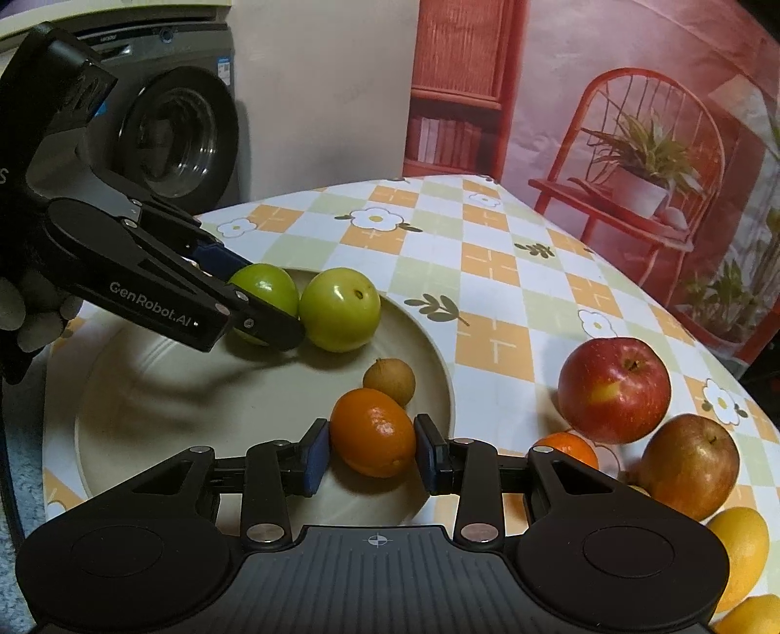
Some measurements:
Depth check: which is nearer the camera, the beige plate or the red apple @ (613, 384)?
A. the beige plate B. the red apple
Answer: B
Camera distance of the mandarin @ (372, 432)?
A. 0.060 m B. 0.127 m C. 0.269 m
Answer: B
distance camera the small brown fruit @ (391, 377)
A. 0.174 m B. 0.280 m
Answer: A
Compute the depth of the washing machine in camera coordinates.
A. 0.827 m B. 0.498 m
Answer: A
